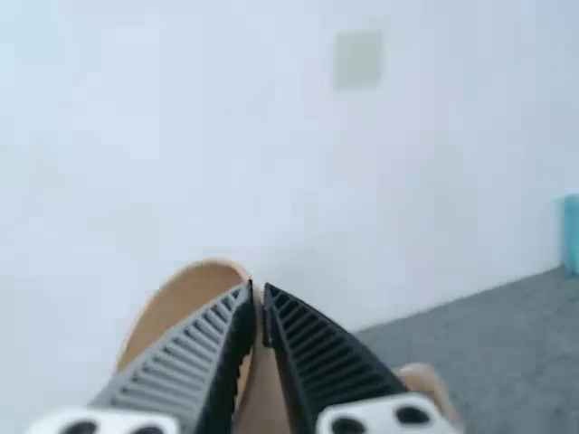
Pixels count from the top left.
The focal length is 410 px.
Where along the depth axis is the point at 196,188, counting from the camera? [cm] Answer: 45.3 cm
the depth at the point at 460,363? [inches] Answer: 18.5 in
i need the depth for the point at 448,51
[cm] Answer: 44.6 cm
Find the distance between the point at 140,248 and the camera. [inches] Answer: 18.5 in
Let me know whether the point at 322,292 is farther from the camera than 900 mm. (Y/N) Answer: N
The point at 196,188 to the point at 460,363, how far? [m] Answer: 0.359 m
